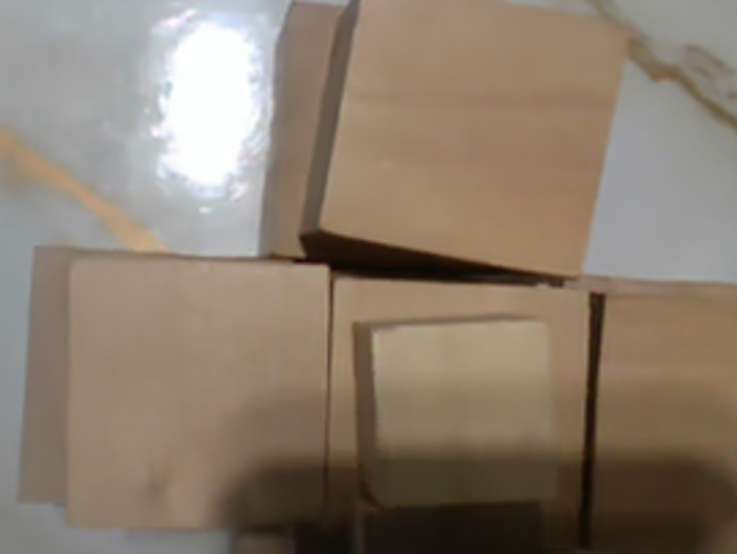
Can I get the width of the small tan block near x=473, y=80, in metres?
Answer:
The small tan block near x=473, y=80: about 0.052 metres.
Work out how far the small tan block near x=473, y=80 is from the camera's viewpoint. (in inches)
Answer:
Close to 8.9 inches.
